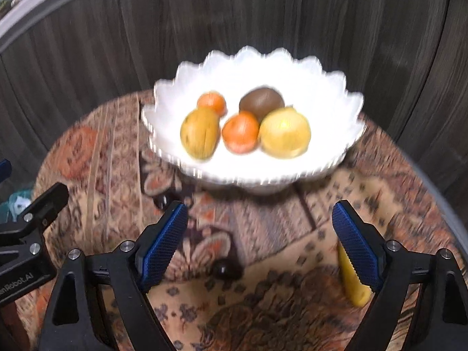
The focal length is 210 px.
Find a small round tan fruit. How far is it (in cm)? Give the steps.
Position in the image: (285, 132)
Edge pixels: (259, 139), (309, 128)
Span in pixels = sqrt((309 - 259)**2 + (139 - 128)**2) = 51 px
True span ~ 5.8 cm
Depth = focal length * true span / span in pixels = 210 * 5.8 / 51 = 23.9 cm
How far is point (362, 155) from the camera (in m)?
0.243
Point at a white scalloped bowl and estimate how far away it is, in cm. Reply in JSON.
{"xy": [317, 94], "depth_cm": 31.4}
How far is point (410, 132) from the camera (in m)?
0.305
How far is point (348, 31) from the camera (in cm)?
35.7
